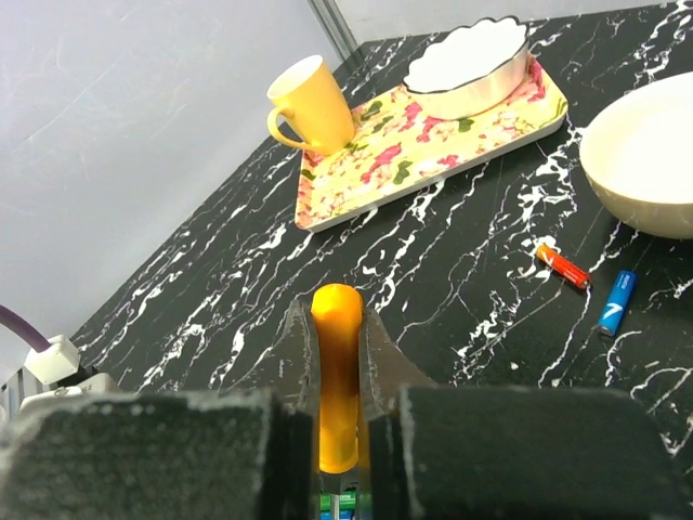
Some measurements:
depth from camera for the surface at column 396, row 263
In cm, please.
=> 38.4 cm.
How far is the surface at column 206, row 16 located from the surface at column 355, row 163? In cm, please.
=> 35.4 cm.
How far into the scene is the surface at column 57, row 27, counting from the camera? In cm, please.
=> 53.3 cm.
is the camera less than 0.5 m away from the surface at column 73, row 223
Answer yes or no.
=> No.
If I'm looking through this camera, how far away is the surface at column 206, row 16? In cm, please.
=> 63.3 cm.
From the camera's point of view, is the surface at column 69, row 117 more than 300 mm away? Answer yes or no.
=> Yes.
